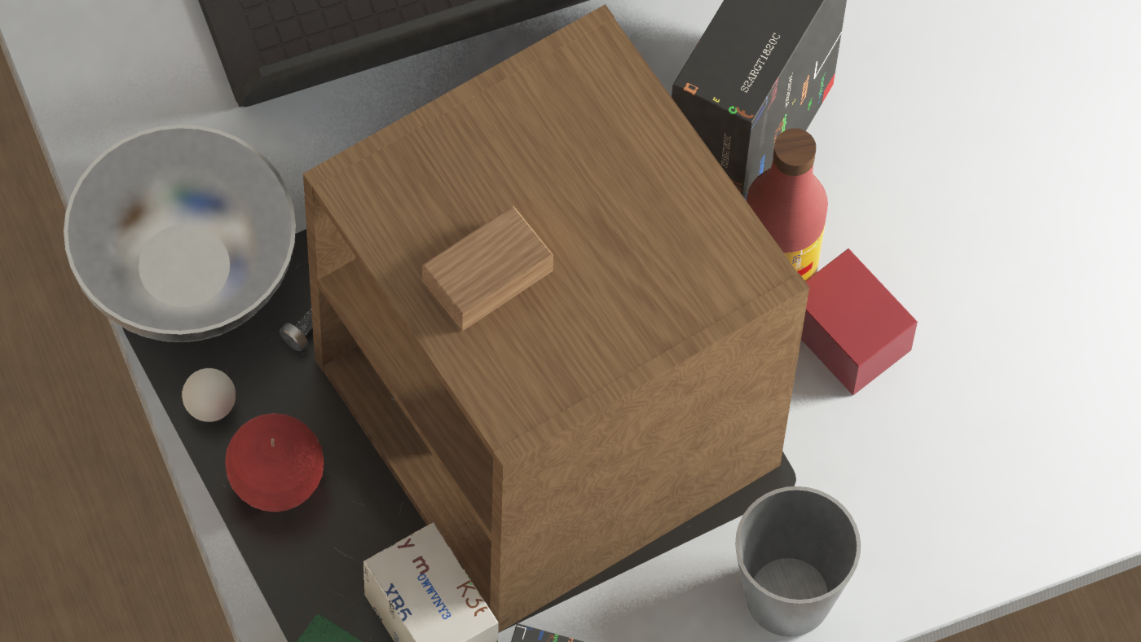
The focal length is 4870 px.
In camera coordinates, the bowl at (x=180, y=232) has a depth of 369cm.
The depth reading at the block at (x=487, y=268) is 331cm.
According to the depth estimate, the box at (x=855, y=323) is 362cm from the camera.
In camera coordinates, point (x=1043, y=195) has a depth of 373cm.
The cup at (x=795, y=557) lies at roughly 360cm from the camera.
